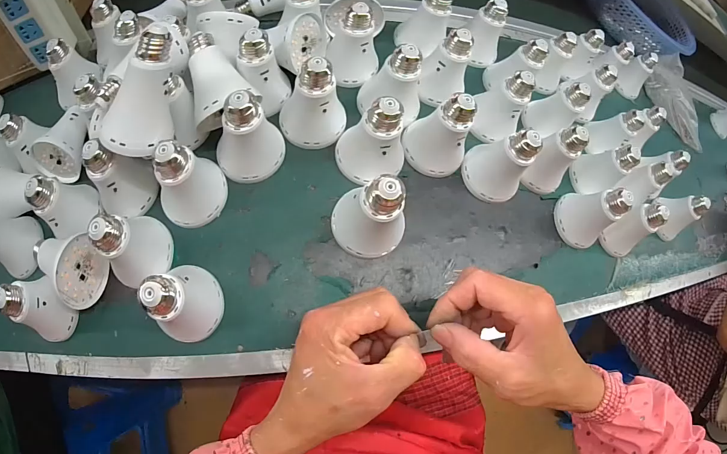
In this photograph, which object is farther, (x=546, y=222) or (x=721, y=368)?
(x=721, y=368)

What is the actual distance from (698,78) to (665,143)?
0.667 meters

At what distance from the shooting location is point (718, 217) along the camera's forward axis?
45.2cm

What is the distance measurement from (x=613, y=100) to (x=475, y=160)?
337 millimetres

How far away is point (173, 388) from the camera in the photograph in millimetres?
881

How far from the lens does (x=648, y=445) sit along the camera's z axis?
18.9 centimetres

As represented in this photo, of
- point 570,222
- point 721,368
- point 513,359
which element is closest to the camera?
point 513,359

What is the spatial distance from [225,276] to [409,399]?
27.2 cm

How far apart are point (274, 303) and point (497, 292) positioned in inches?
7.25

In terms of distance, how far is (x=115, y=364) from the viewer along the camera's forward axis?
258 millimetres

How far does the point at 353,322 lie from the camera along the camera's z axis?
22.4cm

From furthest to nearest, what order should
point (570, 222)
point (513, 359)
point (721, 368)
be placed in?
point (721, 368)
point (570, 222)
point (513, 359)

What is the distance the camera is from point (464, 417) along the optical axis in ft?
1.388

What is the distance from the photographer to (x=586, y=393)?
0.207 meters

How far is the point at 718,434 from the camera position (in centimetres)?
39.6

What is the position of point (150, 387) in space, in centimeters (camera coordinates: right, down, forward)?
(-57.9, 41.3, 79.8)

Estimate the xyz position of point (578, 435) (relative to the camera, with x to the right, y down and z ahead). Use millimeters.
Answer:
(206, 202, 272)

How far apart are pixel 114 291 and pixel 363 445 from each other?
0.305 meters

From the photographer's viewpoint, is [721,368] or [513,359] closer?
[513,359]

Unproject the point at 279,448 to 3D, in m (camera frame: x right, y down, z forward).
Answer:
(-0.059, 0.146, 0.210)

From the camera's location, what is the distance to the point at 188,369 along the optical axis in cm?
28.0

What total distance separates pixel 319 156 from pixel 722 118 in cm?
92.3
